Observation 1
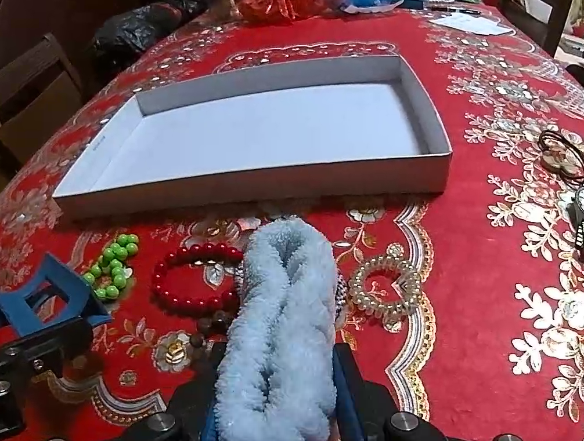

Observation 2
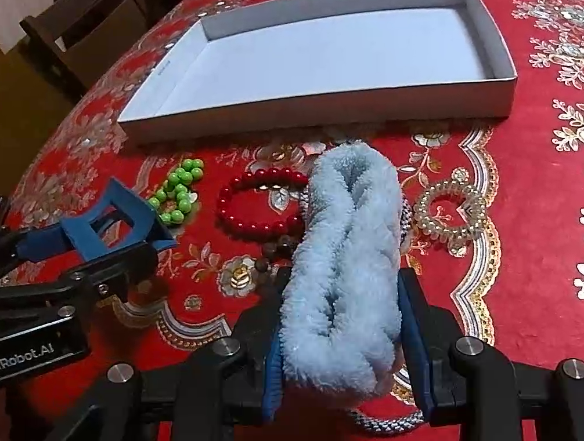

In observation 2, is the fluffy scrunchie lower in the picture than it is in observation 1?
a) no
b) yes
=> a
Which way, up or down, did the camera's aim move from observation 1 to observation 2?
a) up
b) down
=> b
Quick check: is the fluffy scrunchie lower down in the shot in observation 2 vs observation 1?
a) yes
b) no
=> b
